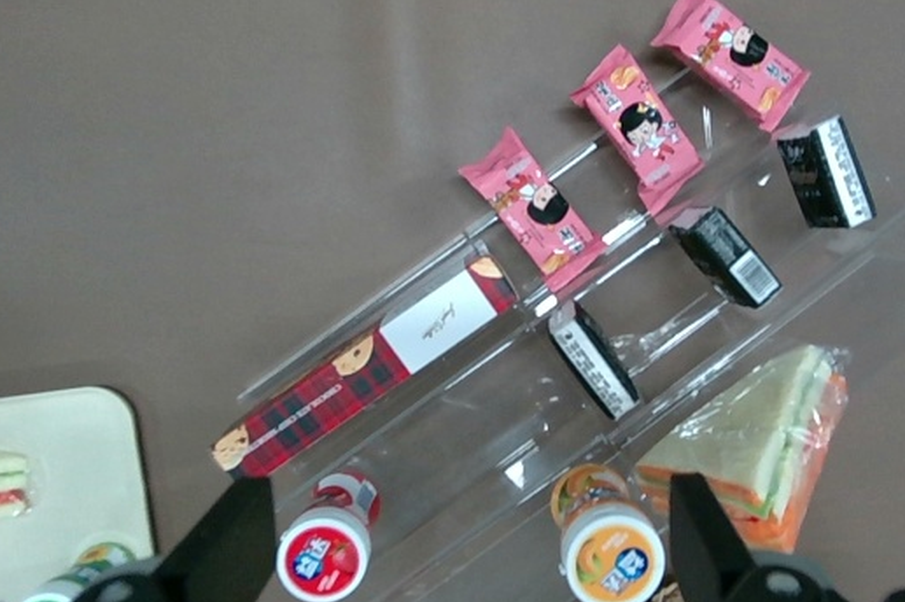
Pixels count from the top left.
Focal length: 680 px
- How far forward until the jaws are level with the orange-lidded cup @ (613, 553), in inches?
= 7.5
- Sideways and up-down adjustment to point the claw at the orange-lidded cup @ (613, 553), in inches?
= 2.3 to the right / 5.4 down
